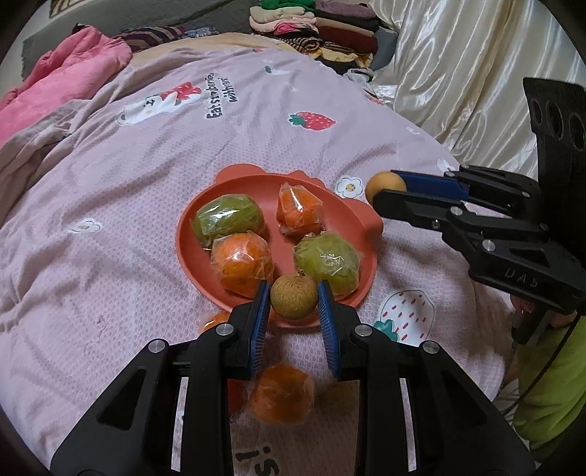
Q: Is a coral plate in the frame? Write 1 for yes and 0 for no.
A: 1
Q: Is a small brown round fruit in the frame? Write 1 for yes and 0 for no.
A: 1
Q: Where in the image can you see a small yellow-brown fruit? Not visible? Then just say "can't see it".
A: column 385, row 182
